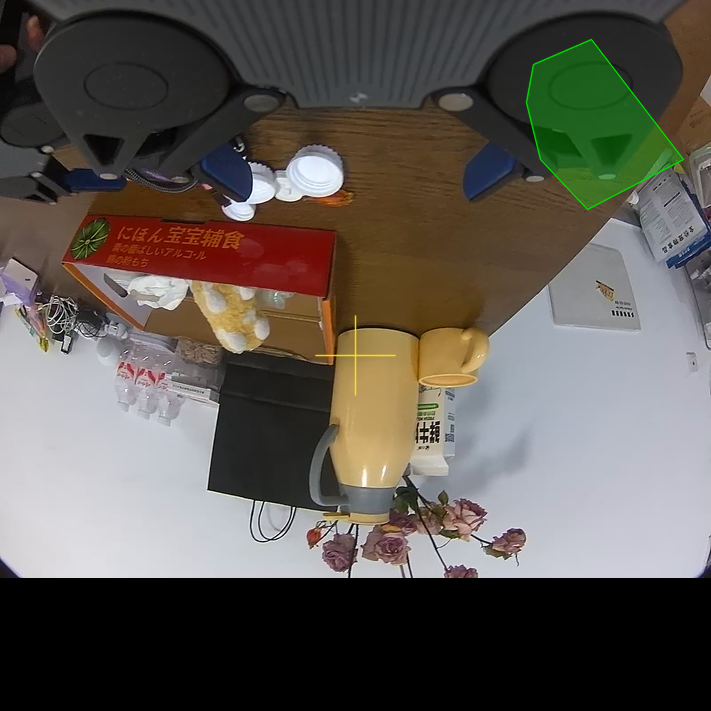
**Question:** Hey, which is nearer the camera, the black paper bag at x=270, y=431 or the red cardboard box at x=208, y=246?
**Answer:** The red cardboard box, I think.

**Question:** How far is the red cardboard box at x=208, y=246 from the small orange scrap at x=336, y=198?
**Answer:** Around 13.3 cm, point to point.

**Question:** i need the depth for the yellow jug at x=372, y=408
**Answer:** I'd say 46.1 cm.

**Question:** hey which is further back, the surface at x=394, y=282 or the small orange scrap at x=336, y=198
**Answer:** The surface at x=394, y=282, I'd say.

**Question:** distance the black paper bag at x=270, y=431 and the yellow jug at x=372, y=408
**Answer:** Close to 23.7 cm.

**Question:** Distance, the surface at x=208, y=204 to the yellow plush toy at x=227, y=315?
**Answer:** 10.7 cm or so.

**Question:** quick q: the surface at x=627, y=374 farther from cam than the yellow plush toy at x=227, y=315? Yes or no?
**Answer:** yes

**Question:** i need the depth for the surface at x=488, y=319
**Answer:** Approximately 46.2 cm.

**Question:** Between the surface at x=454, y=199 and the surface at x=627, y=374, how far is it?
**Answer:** About 100.7 cm apart.

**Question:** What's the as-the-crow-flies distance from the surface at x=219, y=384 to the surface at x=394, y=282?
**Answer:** Around 43.1 cm.

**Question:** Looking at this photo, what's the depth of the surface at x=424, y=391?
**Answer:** Approximately 56.2 cm.

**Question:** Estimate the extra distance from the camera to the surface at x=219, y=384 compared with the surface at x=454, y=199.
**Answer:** 33.7 cm behind.

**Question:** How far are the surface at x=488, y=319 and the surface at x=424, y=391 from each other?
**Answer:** ~18.9 cm

